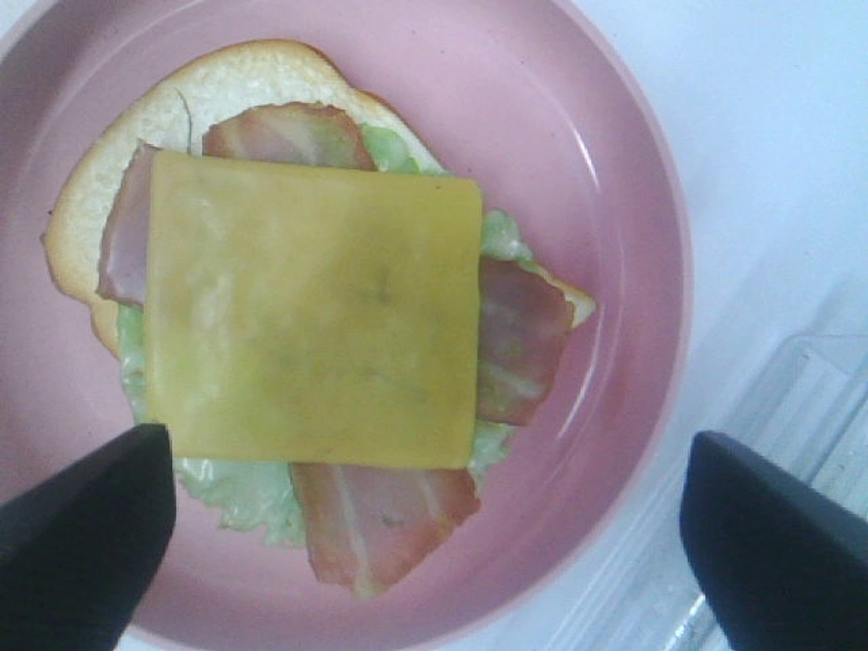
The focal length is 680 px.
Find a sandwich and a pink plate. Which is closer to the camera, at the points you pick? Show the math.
Sandwich: pixel (261, 118), depth ≈ 17.6 cm
Pink plate: pixel (513, 88), depth ≈ 20.8 cm
Compare the depths: 17.6 < 20.8
Closer: sandwich
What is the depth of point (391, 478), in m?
0.187
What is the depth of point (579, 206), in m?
0.216
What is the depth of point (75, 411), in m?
0.191
